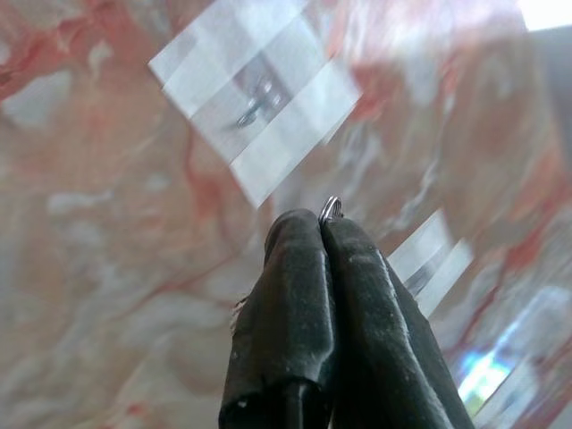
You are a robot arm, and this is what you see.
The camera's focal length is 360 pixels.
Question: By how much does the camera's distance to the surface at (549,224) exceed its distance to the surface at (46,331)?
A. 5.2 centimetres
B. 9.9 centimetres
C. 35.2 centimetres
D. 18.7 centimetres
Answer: D

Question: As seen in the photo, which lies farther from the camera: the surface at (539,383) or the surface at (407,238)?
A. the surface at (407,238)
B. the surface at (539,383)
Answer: B

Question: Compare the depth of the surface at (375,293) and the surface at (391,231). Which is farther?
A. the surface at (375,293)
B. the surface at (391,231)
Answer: B

